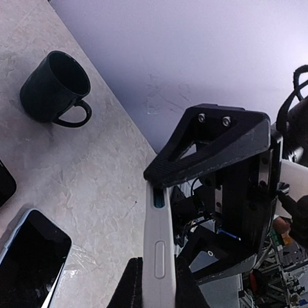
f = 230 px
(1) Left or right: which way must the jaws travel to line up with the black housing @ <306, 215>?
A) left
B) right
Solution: B
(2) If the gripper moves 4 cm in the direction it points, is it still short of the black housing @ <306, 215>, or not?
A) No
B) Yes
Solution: A
